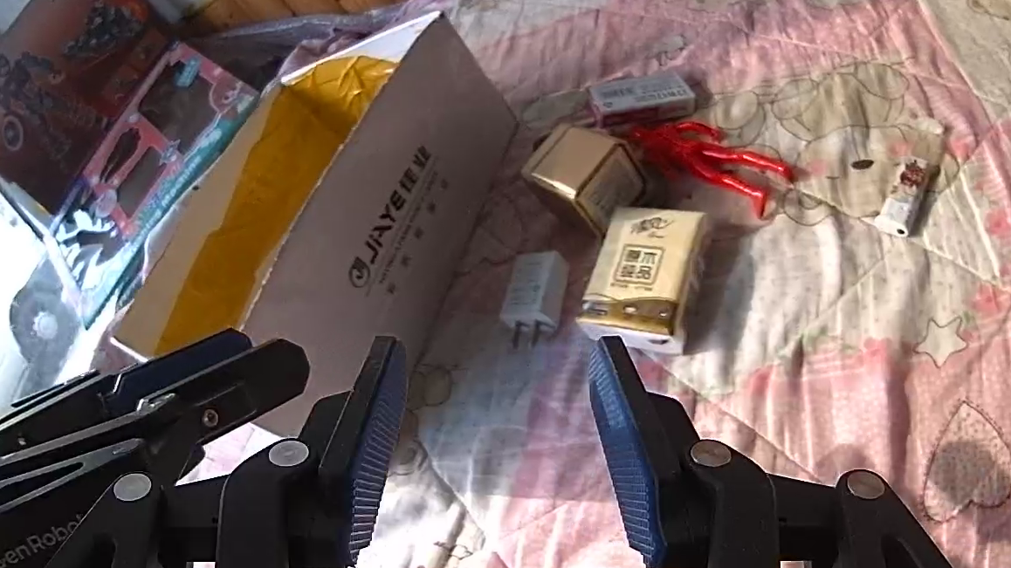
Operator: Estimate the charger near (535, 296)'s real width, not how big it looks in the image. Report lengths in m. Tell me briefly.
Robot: The breadth of the charger near (535, 296) is about 0.034 m.
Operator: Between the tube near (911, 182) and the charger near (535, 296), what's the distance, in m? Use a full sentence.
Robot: Measured in 3D, the distance from the tube near (911, 182) to the charger near (535, 296) is 0.220 m.
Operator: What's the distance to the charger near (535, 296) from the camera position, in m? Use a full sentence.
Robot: The charger near (535, 296) lies at roughly 0.302 m from the camera.
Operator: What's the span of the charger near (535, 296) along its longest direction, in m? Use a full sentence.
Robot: In the real world, the longest dimension of the charger near (535, 296) is about 0.048 m.
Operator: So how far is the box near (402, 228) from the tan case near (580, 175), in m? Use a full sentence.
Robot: The vector from the box near (402, 228) to the tan case near (580, 175) has a length of 0.118 m.
